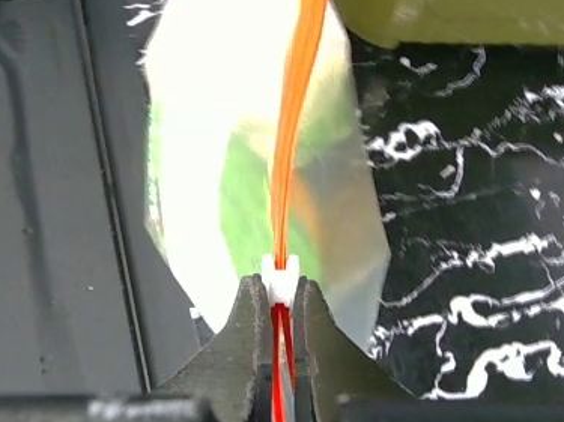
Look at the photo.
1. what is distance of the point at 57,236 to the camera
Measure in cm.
40.6
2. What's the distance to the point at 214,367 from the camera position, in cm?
8.8
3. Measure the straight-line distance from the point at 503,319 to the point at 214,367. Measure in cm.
35.1
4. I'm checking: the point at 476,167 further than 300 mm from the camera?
Yes.
